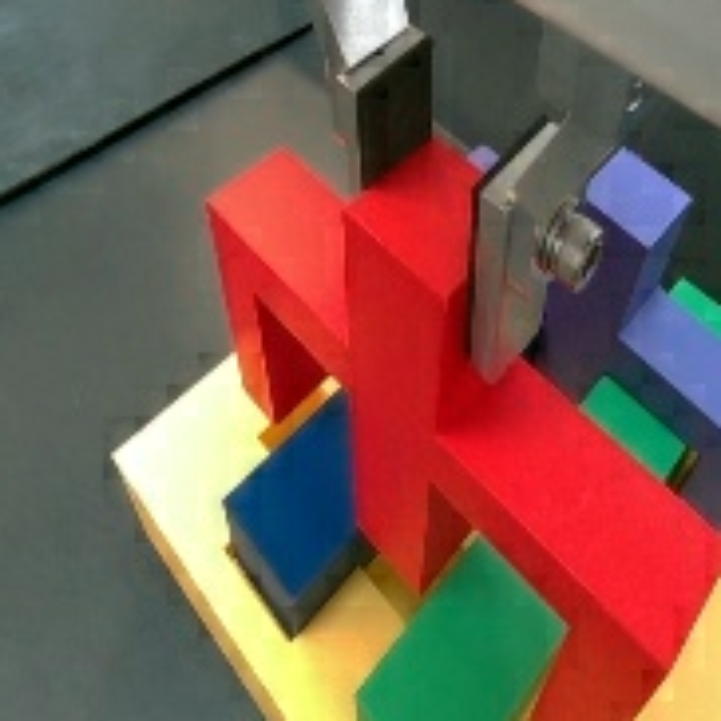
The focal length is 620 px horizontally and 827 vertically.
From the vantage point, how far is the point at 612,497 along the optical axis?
0.133m

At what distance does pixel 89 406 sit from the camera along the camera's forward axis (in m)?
0.340

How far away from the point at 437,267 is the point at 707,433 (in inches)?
5.70

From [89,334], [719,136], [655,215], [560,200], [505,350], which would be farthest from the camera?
[89,334]

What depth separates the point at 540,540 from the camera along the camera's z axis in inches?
5.07

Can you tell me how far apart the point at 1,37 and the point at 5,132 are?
46 mm

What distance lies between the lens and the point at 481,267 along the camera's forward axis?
11.7 centimetres

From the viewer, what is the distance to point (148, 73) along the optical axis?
0.468 m

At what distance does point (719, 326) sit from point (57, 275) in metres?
0.364

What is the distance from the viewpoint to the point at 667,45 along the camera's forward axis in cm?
6.4

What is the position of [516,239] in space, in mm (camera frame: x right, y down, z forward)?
(28, -16, 110)

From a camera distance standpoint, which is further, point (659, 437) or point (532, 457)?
point (659, 437)

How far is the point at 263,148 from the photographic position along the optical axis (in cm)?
45.4

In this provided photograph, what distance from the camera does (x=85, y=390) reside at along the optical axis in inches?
13.64

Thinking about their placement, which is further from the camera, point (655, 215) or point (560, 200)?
point (655, 215)

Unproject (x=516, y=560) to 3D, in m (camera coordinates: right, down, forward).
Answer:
(0.036, 0.035, 0.139)

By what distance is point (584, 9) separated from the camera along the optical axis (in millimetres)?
71

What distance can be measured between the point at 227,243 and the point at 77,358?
20.7cm

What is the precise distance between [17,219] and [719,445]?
0.415 m

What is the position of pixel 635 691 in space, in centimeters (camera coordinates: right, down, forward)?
(5.9, 5.3, 12.5)

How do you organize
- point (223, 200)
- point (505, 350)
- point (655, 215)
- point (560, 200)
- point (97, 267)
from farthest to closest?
point (97, 267) > point (655, 215) > point (223, 200) > point (505, 350) > point (560, 200)

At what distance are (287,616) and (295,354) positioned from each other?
6.8 cm

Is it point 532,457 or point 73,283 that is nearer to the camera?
point 532,457
